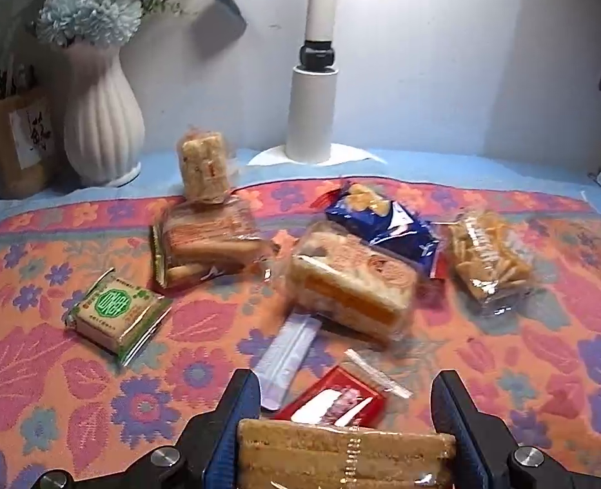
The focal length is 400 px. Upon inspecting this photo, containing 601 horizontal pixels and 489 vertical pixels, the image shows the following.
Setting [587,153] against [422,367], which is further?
[587,153]

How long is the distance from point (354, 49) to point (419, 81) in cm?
9.3

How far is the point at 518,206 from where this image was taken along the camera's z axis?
1.242 feet

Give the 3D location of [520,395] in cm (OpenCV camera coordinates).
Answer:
(13.3, 9.1, 20.3)

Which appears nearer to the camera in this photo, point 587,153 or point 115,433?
point 115,433

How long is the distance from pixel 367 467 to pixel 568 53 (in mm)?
594

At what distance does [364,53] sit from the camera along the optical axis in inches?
17.01

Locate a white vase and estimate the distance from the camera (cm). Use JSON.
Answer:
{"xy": [102, 124], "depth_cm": 35.4}

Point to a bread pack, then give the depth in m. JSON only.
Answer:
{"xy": [353, 289], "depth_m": 0.226}

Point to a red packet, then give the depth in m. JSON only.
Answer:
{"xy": [334, 402], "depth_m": 0.187}

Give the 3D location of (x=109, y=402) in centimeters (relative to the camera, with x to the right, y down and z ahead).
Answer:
(-10.9, 8.5, 19.2)

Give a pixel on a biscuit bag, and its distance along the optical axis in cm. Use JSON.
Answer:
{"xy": [489, 253], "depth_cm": 25.3}

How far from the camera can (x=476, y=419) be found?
0.084 m

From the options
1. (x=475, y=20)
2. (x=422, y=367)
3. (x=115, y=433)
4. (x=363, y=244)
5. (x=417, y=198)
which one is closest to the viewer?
(x=115, y=433)

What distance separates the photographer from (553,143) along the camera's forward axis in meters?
0.511

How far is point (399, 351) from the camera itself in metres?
0.232

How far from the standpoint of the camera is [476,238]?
10.33 inches

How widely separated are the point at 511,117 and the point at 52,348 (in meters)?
0.589

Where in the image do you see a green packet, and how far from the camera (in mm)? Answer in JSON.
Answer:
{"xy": [118, 311], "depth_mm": 224}

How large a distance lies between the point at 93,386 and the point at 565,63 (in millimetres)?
646

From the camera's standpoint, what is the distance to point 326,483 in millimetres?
83

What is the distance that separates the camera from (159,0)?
32.0 cm

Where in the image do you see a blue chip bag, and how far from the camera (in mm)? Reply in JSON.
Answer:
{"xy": [379, 218], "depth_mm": 273}
